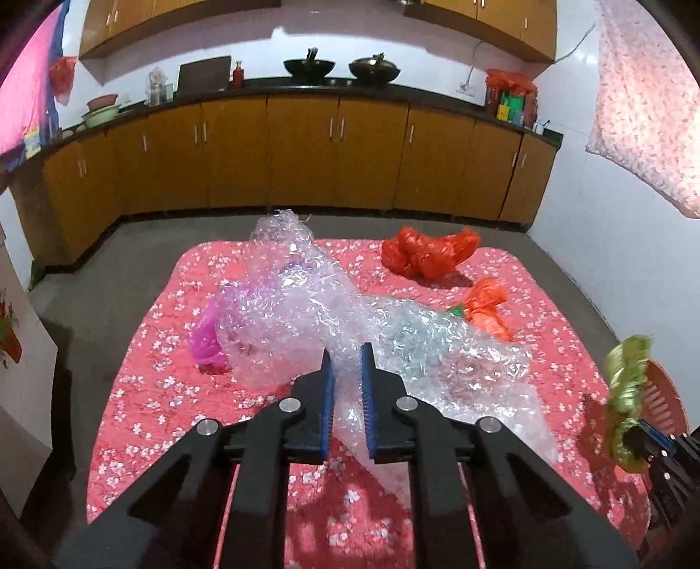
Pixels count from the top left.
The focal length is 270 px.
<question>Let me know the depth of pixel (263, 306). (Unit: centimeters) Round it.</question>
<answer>14</answer>
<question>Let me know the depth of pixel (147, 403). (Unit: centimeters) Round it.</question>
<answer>17</answer>
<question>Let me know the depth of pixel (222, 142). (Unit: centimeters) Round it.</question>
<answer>121</answer>
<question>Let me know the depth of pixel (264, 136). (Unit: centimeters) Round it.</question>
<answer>123</answer>
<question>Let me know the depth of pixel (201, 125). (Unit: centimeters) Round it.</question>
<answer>112</answer>
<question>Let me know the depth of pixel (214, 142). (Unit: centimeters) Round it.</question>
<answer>120</answer>
